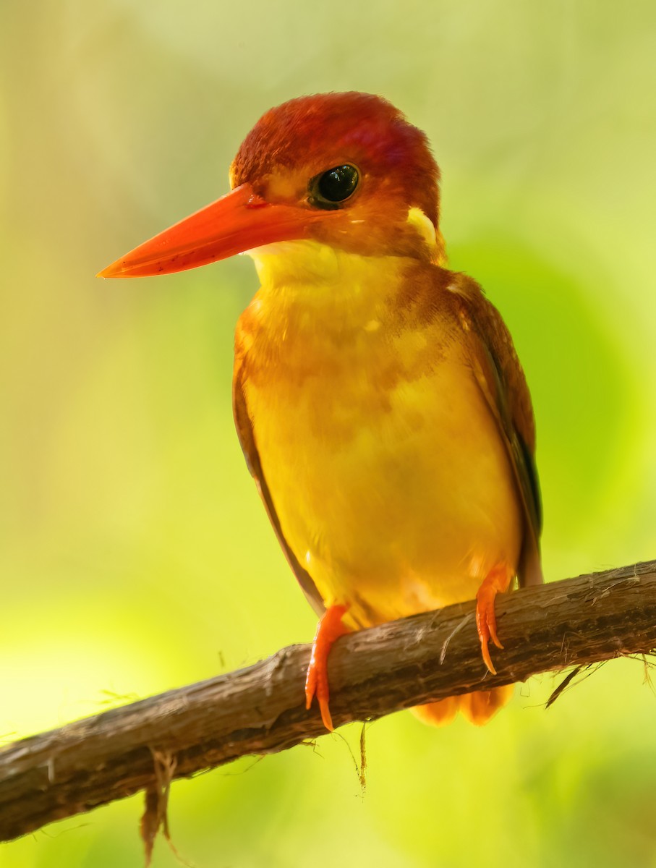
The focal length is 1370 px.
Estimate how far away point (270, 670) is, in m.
0.18
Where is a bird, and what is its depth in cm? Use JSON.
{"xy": [368, 377], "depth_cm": 18.2}
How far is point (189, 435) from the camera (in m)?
0.24
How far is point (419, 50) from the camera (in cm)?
24.1
